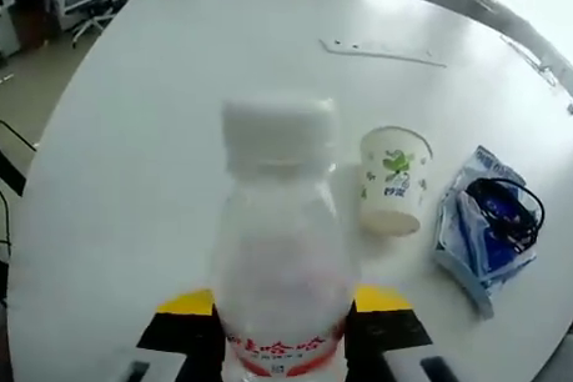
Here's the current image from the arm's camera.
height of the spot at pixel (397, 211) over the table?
Its height is 0.047 m.
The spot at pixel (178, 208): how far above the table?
It's 0.000 m up.
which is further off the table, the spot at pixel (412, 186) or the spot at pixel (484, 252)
It's the spot at pixel (412, 186).
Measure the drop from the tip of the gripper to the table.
I'd estimate 0.079 m.
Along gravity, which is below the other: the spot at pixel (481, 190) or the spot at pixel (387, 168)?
The spot at pixel (481, 190) is lower.
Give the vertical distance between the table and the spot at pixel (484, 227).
It's 0.044 m up.
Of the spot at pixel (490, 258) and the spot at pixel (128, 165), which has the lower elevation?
It's the spot at pixel (128, 165).
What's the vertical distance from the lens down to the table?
The camera is at 0.210 m.
